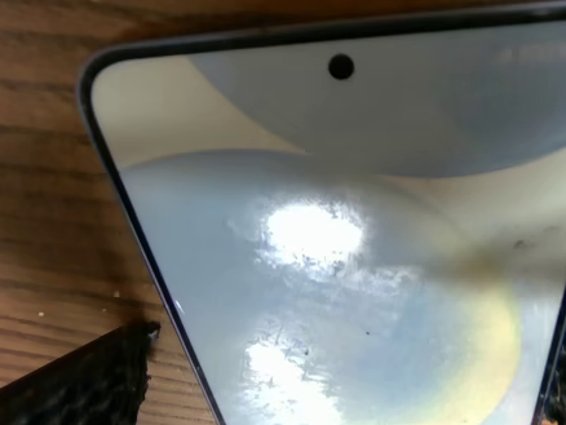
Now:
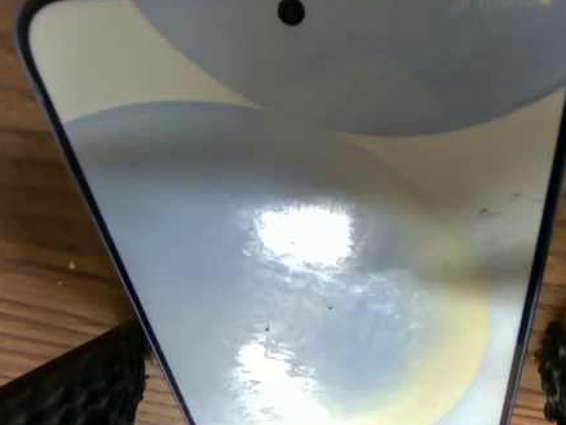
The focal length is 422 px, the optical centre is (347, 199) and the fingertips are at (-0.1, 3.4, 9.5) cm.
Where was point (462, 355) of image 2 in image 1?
[491, 370]
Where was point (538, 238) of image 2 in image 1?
out of view
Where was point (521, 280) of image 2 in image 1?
[553, 302]
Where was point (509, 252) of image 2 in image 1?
[543, 277]
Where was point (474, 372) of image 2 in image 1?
[505, 389]
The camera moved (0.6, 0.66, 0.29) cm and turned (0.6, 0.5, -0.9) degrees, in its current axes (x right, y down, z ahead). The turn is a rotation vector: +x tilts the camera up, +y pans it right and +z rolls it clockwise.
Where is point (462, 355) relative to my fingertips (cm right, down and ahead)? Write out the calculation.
In image 1: (491, 370)
Lens distortion: small
Without the rotation = (491, 370) rotated by (-0.6, -0.5, 0.9) degrees = (485, 377)
Disparity in x = 485 − 462 = 23 px
Pixels from centre = 485 − 347 = 138 px
Depth = (focal length × move right − pixels from centre × move ahead) ÷ disparity = (422 × 0.6 − 138 × 0.29) ÷ 23 = (253.2 − 40.02) ÷ 23 = 213.18 ÷ 23 = 9.3 cm
Right of the camera = (x − centre x) × depth ÷ focal length = (462 − 347) × 9.3 ÷ 422 = 2.5 cm
Down from the camera = (y − centre y) × depth ÷ focal length = (355 − 199) × 9.3 ÷ 422 = 3.4 cm
Offset = (right, down, depth) − fingertips = (2.5, 3.4, 9.3) − (-0.1, 3.4, 9.5) = (2.6, 0.0, -0.2) cm
Is that point where the fingertips would close? maybe
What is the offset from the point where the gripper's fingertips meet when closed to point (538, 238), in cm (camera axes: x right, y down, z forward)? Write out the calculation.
In image 1: out of view, so can't triangulate
Depth by eye ≈ 7.8 cm
Right of the camera = (x − centre x) × depth ÷ focal length = (538 − 347) × 7.8 ÷ 422 = 3.5 cm
Down from the camera = (y − centre y) × depth ÷ focal length = (238 − 199) × 7.8 ÷ 422 = 0.7 cm
Offset = (right, down, depth) − fingertips = (3.5, 0.7, 7.8) − (-0.1, 3.4, 9.5) = (3.6, -2.7, -1.7) cm
Is that point where the fingertips would close? no
